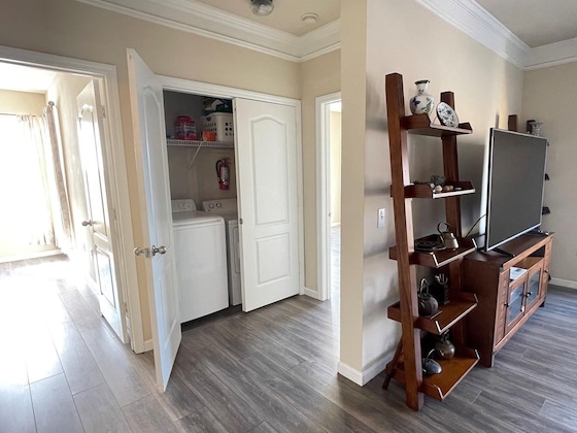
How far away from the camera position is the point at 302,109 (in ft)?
10.7

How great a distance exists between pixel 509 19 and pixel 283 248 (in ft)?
9.34

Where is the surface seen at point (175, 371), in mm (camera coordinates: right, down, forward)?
(-782, 1078, 2221)

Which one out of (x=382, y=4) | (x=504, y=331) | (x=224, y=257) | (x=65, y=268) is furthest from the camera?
(x=65, y=268)

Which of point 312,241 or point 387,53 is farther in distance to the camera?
point 312,241

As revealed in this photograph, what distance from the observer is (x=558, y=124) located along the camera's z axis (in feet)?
11.3

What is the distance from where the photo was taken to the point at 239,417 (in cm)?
180

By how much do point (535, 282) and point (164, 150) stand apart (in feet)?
11.3

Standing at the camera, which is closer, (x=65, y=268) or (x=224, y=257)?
(x=224, y=257)

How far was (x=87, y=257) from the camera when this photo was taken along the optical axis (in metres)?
3.84

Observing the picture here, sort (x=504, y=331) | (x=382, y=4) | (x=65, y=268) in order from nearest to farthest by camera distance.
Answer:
(x=382, y=4)
(x=504, y=331)
(x=65, y=268)

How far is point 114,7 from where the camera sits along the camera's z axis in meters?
2.09

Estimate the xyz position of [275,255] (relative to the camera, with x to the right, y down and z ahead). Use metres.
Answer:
(-0.13, 0.40, 3.26)

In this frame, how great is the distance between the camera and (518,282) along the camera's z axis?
8.00ft

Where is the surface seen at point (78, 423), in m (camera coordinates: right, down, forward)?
(-1.17, 1.15, 1.79)

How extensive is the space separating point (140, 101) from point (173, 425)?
1.80 meters

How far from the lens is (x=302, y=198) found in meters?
3.38

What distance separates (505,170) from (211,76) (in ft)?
7.84

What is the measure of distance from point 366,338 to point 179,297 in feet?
5.38

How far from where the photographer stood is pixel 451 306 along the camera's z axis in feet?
6.73

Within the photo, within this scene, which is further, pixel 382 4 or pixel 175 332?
pixel 175 332

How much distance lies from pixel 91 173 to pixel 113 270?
0.94 m

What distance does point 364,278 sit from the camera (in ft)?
6.41
